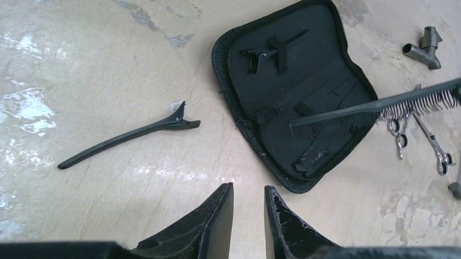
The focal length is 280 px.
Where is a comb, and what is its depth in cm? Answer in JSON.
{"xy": [431, 99], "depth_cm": 24.7}
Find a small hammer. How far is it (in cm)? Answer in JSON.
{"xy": [457, 187], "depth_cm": 52.0}
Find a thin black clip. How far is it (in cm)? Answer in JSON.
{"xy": [173, 123], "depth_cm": 24.6}
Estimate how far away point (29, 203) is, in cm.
19.7
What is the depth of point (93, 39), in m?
0.233
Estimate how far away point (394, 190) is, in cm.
43.3
